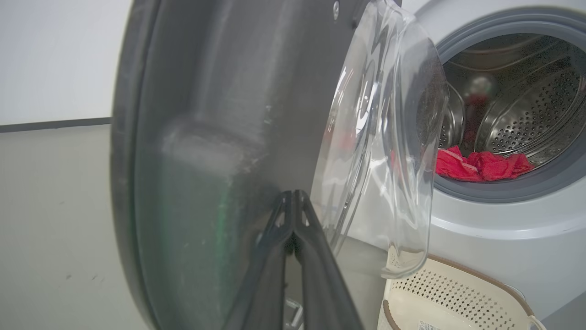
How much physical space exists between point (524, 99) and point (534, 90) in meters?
0.029

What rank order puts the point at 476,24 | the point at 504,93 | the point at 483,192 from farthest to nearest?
1. the point at 504,93
2. the point at 483,192
3. the point at 476,24

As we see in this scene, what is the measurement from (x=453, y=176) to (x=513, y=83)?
1.151 feet

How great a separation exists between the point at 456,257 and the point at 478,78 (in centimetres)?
50.4

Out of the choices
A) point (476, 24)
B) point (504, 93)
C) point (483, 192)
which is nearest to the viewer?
point (476, 24)

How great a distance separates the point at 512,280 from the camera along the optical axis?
0.456 metres

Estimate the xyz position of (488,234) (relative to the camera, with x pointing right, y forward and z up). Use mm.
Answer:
(414, 450, -156)

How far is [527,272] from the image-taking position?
0.432 metres

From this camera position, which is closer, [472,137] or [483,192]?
[483,192]

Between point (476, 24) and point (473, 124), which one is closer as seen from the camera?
point (476, 24)

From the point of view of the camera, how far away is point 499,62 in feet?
1.854

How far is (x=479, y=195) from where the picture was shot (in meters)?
0.440

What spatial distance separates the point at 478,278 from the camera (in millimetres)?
479

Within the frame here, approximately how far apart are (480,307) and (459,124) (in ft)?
1.664

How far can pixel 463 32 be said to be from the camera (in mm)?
341

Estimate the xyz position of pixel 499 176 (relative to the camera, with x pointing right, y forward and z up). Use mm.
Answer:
(432, 444, -33)

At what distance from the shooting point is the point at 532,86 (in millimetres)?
533

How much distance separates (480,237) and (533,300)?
0.198 metres

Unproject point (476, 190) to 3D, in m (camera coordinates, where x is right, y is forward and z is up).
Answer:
(0.379, 0.442, -0.062)

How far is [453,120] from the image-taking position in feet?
2.280

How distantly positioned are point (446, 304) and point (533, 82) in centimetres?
60.3

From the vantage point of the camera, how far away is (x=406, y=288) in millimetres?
566

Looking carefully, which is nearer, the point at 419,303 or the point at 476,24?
the point at 476,24
